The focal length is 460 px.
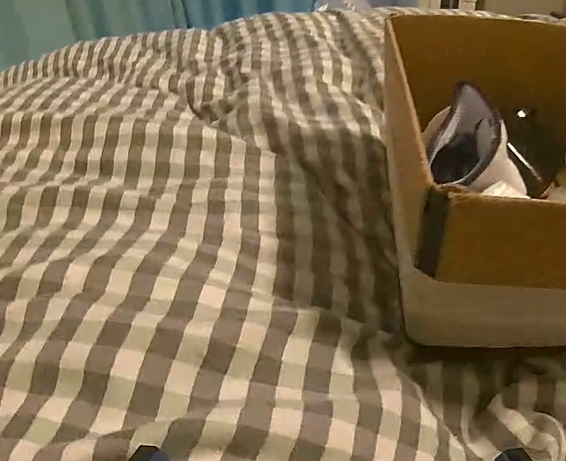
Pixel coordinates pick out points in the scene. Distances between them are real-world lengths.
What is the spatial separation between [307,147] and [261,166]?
0.042 metres

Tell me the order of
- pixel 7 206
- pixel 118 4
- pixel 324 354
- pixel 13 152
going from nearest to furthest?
pixel 324 354
pixel 7 206
pixel 13 152
pixel 118 4

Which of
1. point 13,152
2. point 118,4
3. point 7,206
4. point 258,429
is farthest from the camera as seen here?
point 118,4

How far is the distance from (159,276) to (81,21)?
4.895ft

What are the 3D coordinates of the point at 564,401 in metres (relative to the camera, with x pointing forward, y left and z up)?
(0.173, -0.133, -0.076)

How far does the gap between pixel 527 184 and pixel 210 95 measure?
0.904 ft

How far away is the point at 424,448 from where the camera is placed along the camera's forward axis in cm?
14.5

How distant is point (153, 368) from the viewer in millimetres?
141

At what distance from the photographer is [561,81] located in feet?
0.881

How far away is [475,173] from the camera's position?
0.632 feet

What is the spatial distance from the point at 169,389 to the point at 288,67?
0.341m

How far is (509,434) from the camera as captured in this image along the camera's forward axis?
0.158 m

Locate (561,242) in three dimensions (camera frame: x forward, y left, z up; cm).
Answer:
(14.0, -9.8, 0.0)

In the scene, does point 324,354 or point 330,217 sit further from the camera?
point 330,217

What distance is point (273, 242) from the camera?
0.752 feet

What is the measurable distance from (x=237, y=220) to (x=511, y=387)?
6.37 inches

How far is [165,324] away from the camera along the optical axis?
154mm

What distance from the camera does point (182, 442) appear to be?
12.0cm

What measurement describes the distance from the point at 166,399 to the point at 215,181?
0.159 m

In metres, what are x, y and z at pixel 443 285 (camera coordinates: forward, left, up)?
(0.165, -0.061, -0.020)

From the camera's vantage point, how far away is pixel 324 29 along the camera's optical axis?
0.482 meters

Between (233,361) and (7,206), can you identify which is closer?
(233,361)

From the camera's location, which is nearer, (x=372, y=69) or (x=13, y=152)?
(x=13, y=152)
